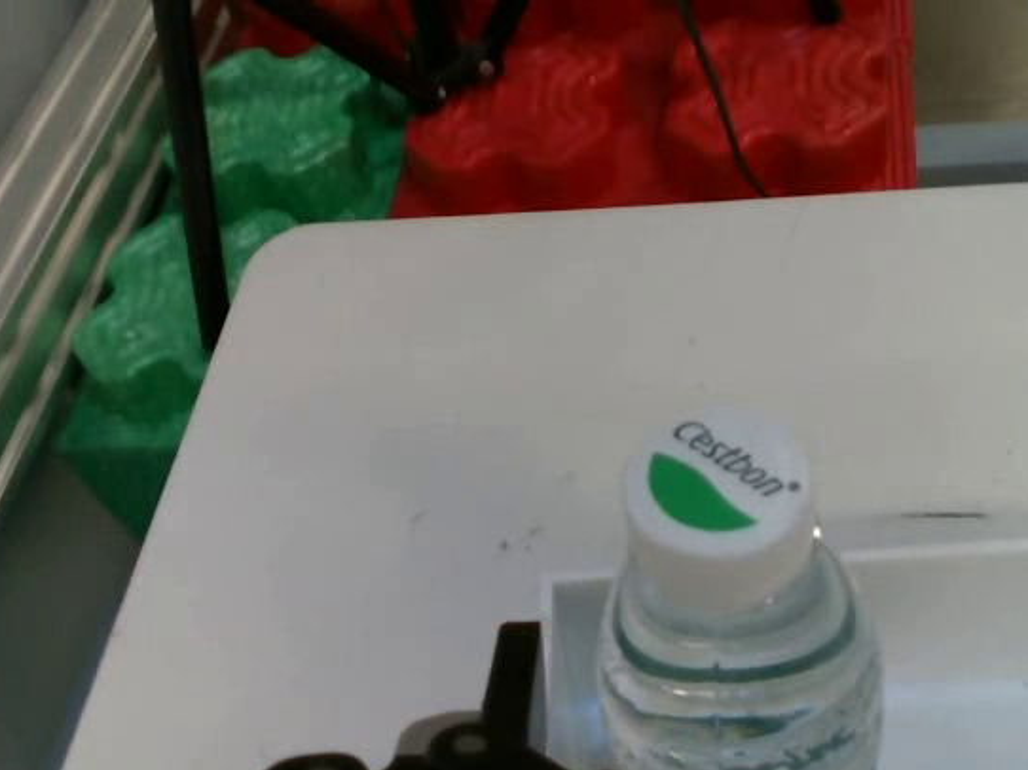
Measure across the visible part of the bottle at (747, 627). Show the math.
True size ≈ 5.2 cm
Endpoints: (602, 627), (869, 627)
Apparent size = 869 - 602 = 267 px
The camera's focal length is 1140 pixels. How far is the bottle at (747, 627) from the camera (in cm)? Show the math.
Depth = focal length · true size / apparent size = 1140 · 5.2 / 267 = 22.2 cm
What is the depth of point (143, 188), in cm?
68.9
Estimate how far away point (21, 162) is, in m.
0.649
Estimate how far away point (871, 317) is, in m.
0.458
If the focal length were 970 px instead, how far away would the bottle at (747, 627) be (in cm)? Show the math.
Depth = focal length · true size / apparent size = 970 · 5.2 / 267 = 18.9 cm
